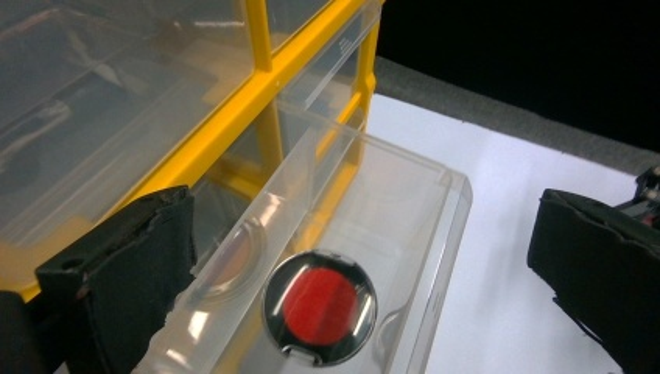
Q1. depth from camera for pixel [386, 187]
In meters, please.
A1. Roughly 0.172 meters.

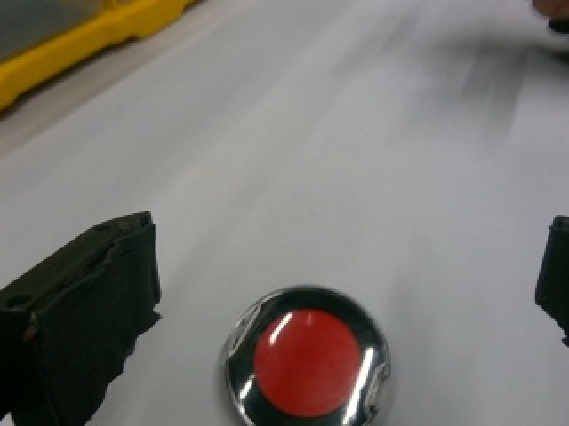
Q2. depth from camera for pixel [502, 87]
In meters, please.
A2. Roughly 0.282 meters.

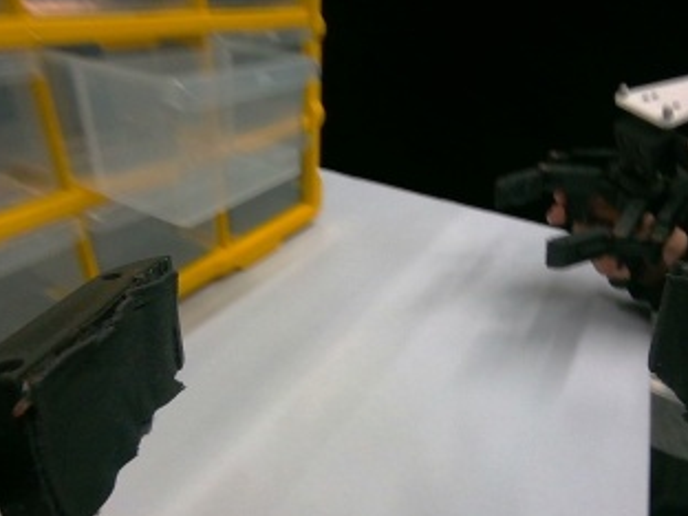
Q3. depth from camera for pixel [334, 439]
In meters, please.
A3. Roughly 0.295 meters.

